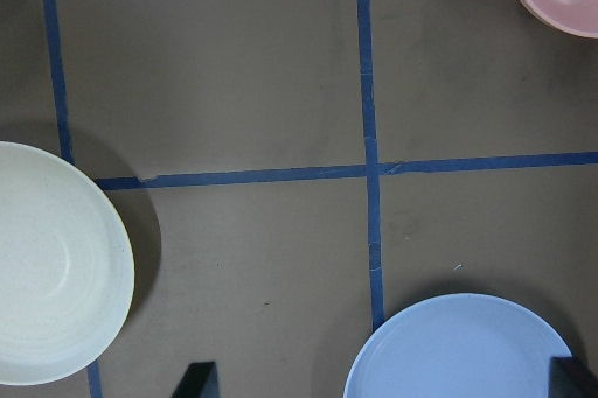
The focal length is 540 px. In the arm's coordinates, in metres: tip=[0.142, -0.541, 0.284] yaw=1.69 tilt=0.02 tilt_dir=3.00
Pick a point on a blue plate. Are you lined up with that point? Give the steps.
Blue plate: pixel (459, 379)
Going straight down, the gripper lands at: (353, 215)
Offset right in the picture ≈ 0.089 m
Offset up in the picture ≈ -0.146 m
Picture right, in the arm's axes = (cos(yaw), sin(yaw)) = (cos(1.69), sin(1.69)) = (-0.119, 0.993)
Picture up, in the arm's axes = (-sin(yaw), cos(yaw)) = (-0.993, -0.119)
Move = offset right × picture right + offset up × picture up = 0.089 × (-0.119, 0.993) + (-0.146) × (-0.993, -0.119) = (0.134, 0.106) m
New position = tip + move = (0.142, -0.541) + (0.134, 0.106) = (0.276, -0.435) m
Distance to move = √(0.134² + 0.106²) = 0.171 m
Lined up (within 0.02 m)? 0.171 ≥ 0.02, so no
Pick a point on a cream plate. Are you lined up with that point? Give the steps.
Cream plate: pixel (35, 263)
Going straight down, the gripper lands at: (353, 215)
Offset right in the picture ≈ -0.263 m
Offset up in the picture ≈ -0.034 m
Picture right, in the arm's axes = (cos(yaw), sin(yaw)) = (cos(1.69), sin(1.69)) = (-0.119, 0.993)
Picture up, in the arm's axes = (-sin(yaw), cos(yaw)) = (-0.993, -0.119)
Move = offset right × picture right + offset up × picture up = -0.263 × (-0.119, 0.993) + (-0.034) × (-0.993, -0.119) = (0.065, -0.257) m
New position = tip + move = (0.142, -0.541) + (0.065, -0.257) = (0.207, -0.798) m
Distance to move = √(0.065² + (-0.257)²) = 0.265 m
Lined up (within 0.02 m)? 0.265 ≥ 0.02, so no
